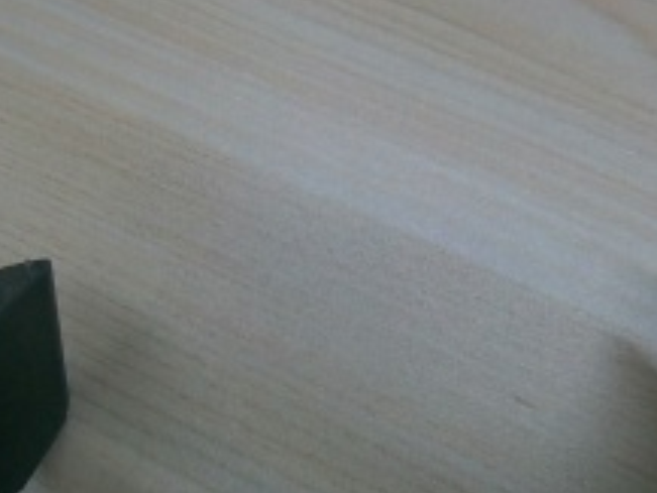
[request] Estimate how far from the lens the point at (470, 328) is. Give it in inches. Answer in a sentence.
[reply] In this image, the depth of the point at (470, 328) is roughly 4 in.
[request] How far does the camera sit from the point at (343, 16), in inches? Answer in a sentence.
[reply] The point at (343, 16) is at a depth of 5 in.
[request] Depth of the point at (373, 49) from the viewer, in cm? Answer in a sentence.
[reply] From the lens, the point at (373, 49) is about 13 cm away.
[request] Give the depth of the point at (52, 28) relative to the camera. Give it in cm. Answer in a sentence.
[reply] The point at (52, 28) appears at a camera distance of 13 cm.
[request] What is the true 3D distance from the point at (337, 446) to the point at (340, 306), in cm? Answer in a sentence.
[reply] The point at (337, 446) and the point at (340, 306) sit about 2 cm from each other.
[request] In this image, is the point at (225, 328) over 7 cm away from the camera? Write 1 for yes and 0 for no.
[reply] 1
